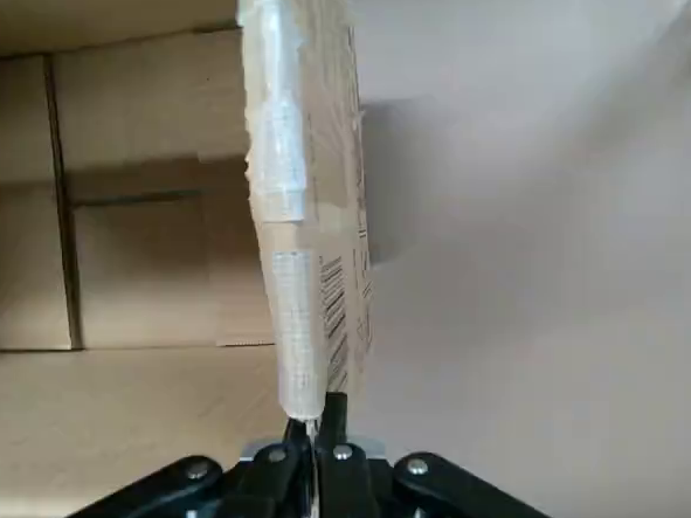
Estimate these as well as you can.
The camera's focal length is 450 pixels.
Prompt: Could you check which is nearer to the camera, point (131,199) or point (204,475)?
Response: point (204,475)

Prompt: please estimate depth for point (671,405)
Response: 36.7 centimeters

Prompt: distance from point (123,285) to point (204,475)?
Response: 29.5 centimeters

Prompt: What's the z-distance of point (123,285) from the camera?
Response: 35.9 centimeters

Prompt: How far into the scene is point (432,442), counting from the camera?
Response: 38.4 centimeters

